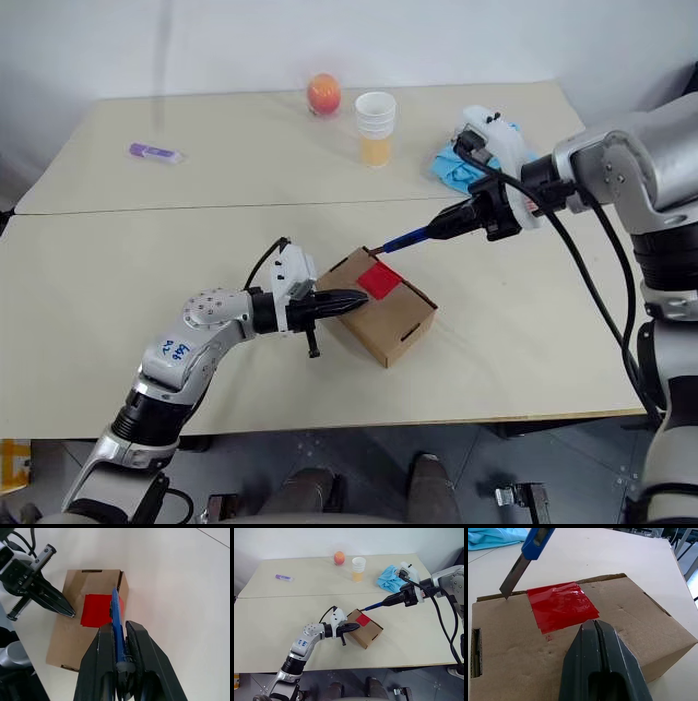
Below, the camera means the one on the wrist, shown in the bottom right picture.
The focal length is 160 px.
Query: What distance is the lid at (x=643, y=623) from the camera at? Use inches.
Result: Approx. 4.7 in.
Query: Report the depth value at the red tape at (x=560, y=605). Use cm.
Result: Approx. 12.4 cm.
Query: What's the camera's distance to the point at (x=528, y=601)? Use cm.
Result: Approx. 12.7 cm.
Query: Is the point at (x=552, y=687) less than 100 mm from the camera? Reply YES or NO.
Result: YES.
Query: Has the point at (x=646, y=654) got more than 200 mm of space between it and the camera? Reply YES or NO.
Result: NO.
